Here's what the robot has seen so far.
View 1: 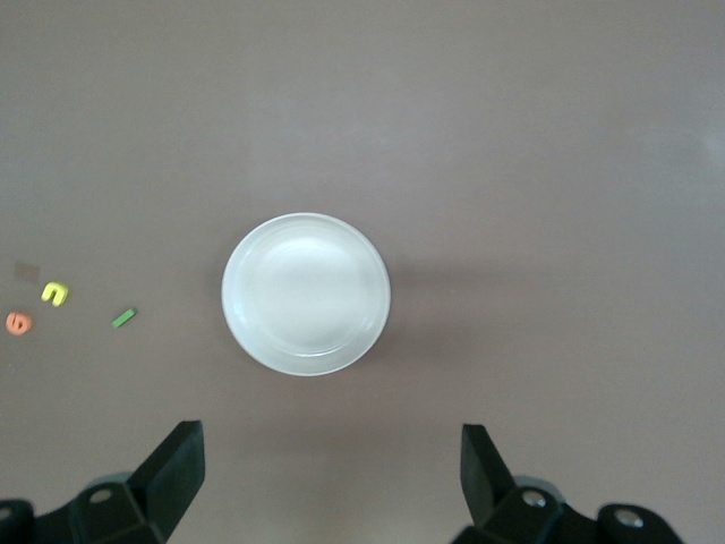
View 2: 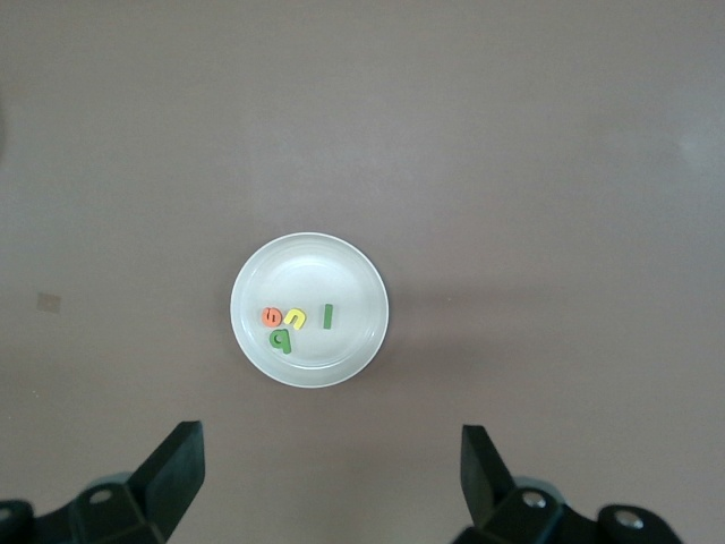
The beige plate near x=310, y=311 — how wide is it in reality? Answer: That'd be about 7.8 in.
